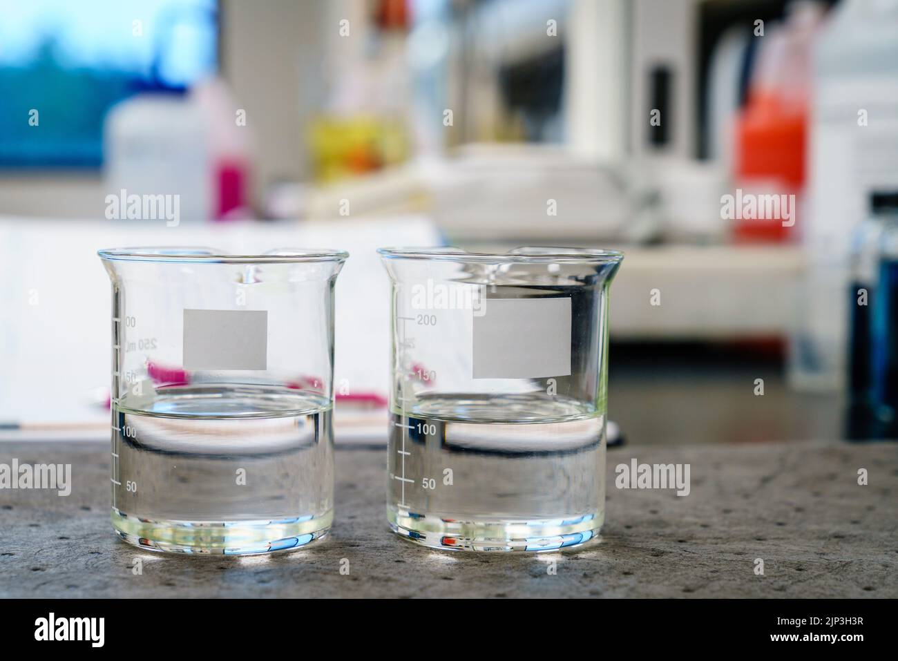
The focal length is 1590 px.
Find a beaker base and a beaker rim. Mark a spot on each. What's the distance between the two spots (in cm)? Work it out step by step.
Beaker base: at (221, 534), depth ≈ 48.7 cm
Beaker rim: at (221, 255), depth ≈ 48.9 cm
Difference across the image ≈ 8.6 cm
Depth difference = 48.9 − 48.7 = 0.2 cm
Distance = √(difference across the image² + depth difference²) = √(8.6² + 0.2²) = 8.6 cm
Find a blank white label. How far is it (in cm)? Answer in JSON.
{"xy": [523, 338], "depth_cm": 49.1}
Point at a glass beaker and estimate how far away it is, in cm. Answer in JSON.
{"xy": [223, 398], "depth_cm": 49.9}
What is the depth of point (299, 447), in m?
0.50
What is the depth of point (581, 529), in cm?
50.2
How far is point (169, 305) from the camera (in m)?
0.49
